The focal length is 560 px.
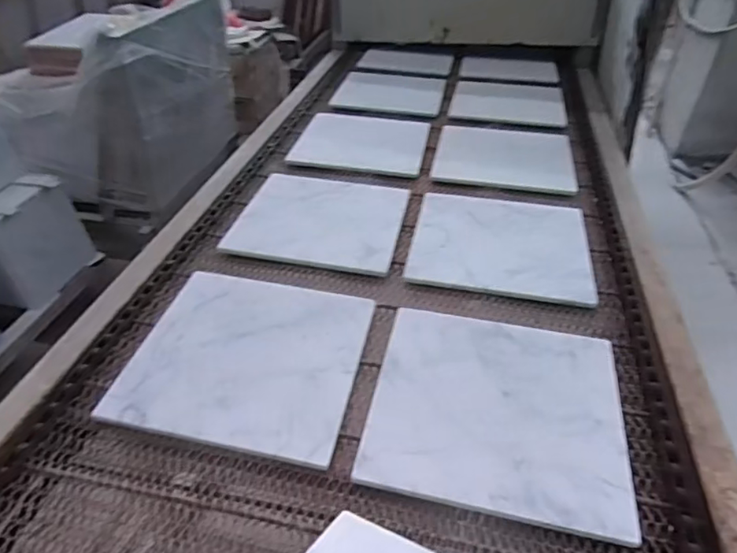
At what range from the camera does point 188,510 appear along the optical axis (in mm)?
603

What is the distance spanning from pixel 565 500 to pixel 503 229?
20.97 inches

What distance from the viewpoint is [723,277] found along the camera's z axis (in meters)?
2.174

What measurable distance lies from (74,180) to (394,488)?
72.09 inches

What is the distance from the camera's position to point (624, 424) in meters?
0.701

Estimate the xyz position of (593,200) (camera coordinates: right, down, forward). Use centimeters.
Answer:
(44.9, -15.2, 115.3)

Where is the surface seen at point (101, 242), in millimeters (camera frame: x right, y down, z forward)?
(-922, -118, 1898)

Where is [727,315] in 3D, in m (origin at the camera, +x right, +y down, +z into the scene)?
(1.257, 0.137, 2.042)

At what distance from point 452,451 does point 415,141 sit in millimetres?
865

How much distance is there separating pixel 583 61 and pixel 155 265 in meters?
1.509

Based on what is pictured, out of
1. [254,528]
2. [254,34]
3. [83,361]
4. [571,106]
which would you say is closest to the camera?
[254,528]

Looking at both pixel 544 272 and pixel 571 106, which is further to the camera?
pixel 571 106

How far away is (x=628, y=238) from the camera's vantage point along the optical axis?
1050 millimetres

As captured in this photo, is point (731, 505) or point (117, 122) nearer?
point (731, 505)

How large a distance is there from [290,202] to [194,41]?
1.262m

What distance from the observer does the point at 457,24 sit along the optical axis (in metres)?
1.838

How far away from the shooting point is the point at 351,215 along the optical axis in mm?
1067

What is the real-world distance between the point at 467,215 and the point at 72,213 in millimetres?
1341

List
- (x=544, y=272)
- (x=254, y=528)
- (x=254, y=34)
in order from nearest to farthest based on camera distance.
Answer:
(x=254, y=528) → (x=544, y=272) → (x=254, y=34)

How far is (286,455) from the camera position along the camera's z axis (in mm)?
653

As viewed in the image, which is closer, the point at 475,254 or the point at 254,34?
the point at 475,254

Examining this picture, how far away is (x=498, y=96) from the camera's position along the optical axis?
160.5cm

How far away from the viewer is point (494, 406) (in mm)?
713
